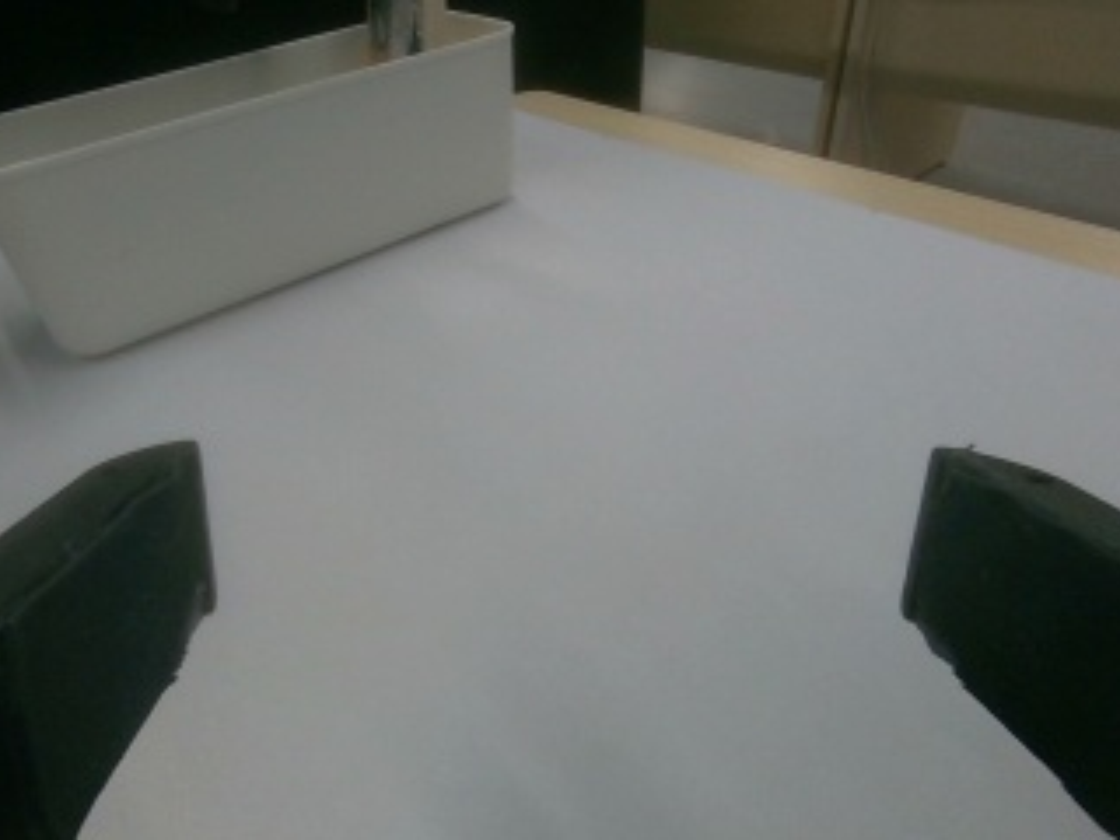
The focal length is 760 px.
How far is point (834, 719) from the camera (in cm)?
19.0
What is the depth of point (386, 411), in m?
0.308
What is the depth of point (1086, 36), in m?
1.275
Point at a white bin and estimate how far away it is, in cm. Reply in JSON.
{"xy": [180, 187], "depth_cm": 33.9}
